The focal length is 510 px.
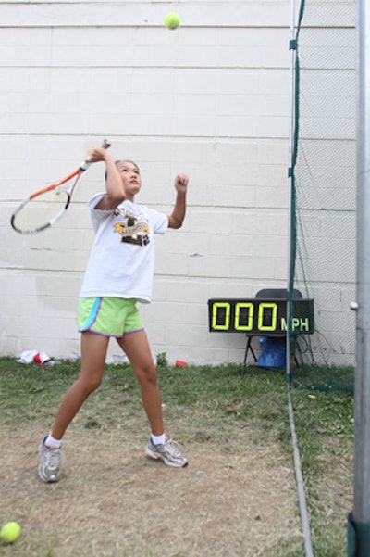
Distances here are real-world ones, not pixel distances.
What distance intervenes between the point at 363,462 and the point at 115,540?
3.92ft

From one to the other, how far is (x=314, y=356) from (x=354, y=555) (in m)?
3.64

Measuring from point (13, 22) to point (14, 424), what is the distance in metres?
4.80

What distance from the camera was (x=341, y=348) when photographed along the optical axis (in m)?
5.17

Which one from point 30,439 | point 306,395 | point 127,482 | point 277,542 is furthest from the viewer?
point 306,395

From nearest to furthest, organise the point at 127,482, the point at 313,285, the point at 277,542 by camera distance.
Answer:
1. the point at 277,542
2. the point at 127,482
3. the point at 313,285

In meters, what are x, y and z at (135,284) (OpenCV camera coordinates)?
(-0.29, 0.03, 2.99)

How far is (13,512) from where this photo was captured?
2.54m

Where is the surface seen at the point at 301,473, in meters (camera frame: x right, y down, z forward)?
(0.66, 1.10, 2.90)

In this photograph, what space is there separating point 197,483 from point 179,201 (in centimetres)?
169

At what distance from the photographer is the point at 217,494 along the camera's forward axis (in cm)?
274

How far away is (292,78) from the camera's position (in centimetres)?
506

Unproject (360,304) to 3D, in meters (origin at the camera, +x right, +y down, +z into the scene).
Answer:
(0.63, 0.09, 1.85)

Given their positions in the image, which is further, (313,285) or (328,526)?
(313,285)

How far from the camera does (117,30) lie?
6047 mm

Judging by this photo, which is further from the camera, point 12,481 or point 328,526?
point 12,481

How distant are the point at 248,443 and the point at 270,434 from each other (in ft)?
0.78

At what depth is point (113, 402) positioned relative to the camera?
441cm

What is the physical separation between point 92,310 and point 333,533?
5.47 ft

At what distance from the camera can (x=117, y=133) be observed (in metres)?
6.04

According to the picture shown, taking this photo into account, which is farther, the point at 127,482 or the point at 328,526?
the point at 127,482

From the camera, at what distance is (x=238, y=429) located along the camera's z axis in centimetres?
373

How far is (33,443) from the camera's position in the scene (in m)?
3.49
